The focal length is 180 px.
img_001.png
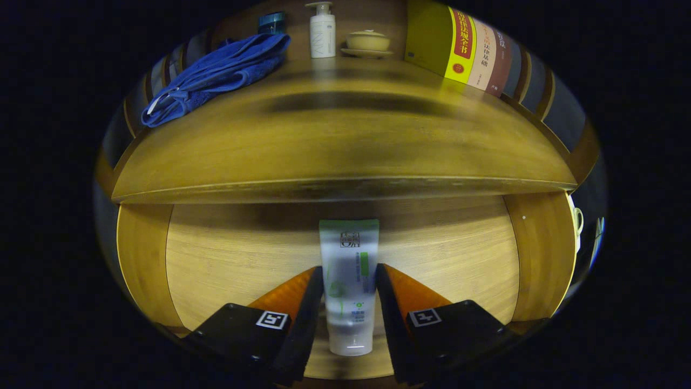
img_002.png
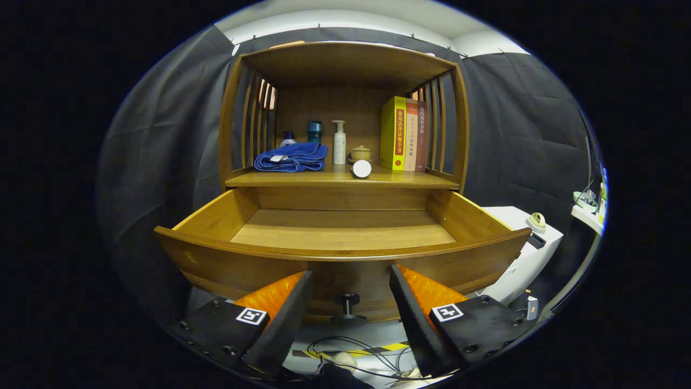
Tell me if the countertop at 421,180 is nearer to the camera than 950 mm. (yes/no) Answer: Yes
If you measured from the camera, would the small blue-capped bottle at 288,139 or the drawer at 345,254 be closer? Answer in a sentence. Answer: Between the small blue-capped bottle at 288,139 and the drawer at 345,254, the one closer to the camera is the drawer.
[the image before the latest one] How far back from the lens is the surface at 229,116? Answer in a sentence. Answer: The surface at 229,116 lies at roughly 82 mm from the camera.
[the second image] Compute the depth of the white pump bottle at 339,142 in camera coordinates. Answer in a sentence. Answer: Relative to the camera, the white pump bottle at 339,142 sits at a depth of 608 mm.
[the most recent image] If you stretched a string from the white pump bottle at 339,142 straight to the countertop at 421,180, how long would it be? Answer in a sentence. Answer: A string stretched from the white pump bottle at 339,142 to the countertop at 421,180 would measure 356 mm.
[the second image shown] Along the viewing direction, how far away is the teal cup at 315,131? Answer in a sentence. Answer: The teal cup at 315,131 is at a depth of 582 mm.
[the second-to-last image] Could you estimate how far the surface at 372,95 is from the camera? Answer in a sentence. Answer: The z-distance from the camera to the surface at 372,95 is 90 mm.
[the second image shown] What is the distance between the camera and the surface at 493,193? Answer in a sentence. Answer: The distance from the camera to the surface at 493,193 comes out to 954 mm.
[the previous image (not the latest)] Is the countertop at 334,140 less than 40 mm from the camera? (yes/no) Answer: No
